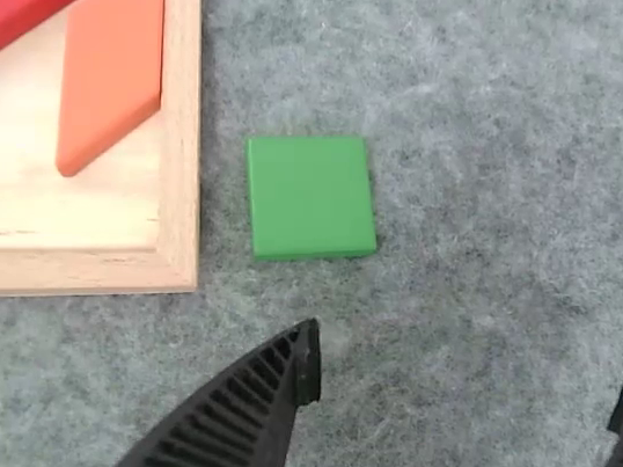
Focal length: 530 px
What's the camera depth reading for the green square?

15 centimeters.

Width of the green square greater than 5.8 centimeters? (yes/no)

No.

